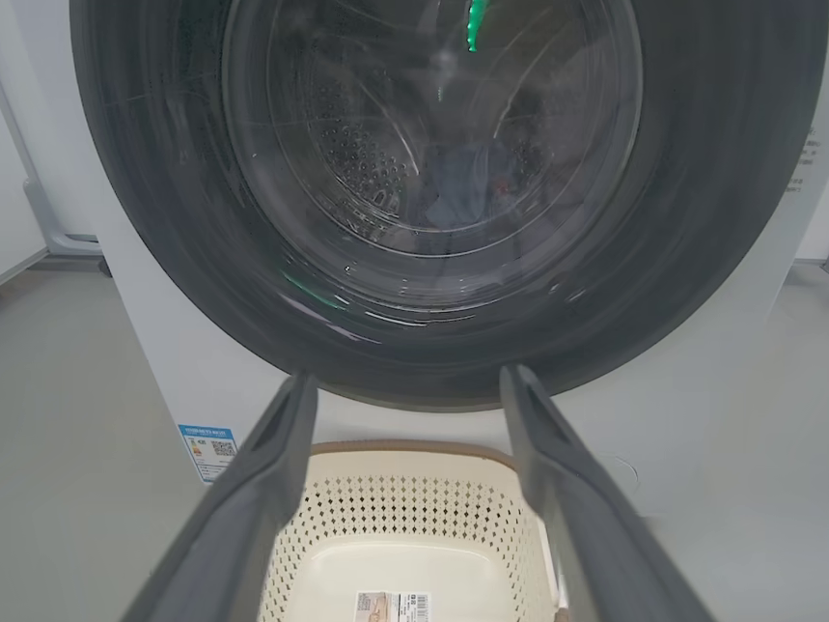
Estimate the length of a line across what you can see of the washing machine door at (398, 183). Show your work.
Physical size ~ 49.6 cm
Edge pixels: (111, 183), (785, 183)
Size in the image = 785 - 111 = 674 px
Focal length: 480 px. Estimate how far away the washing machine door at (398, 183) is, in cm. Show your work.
Distance = focal length * physical size / size in the image = 480 * 49.6 / 674 = 35.3 cm
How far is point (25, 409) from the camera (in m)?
0.772
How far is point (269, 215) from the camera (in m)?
0.422
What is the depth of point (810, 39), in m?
0.258
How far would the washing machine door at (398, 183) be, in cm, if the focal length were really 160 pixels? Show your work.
Distance = focal length * physical size / size in the image = 160 * 49.6 / 674 = 11.8 cm
